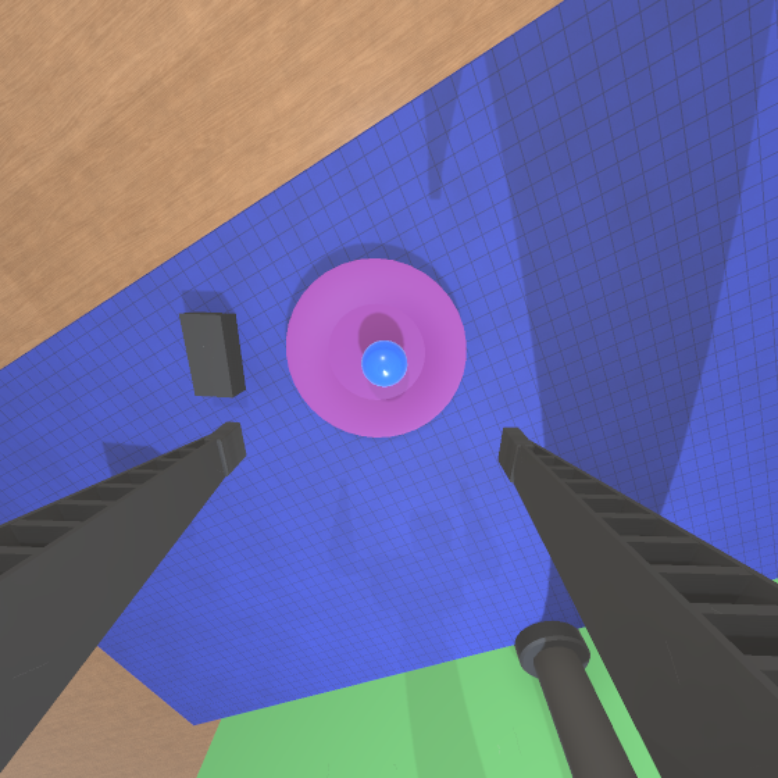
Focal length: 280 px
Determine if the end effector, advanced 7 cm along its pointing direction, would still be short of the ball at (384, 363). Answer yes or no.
yes
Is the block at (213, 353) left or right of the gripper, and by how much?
left: 5.9 in
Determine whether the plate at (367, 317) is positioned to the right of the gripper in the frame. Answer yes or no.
no
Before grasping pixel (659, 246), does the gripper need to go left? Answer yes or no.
no
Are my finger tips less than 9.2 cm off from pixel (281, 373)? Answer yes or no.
no
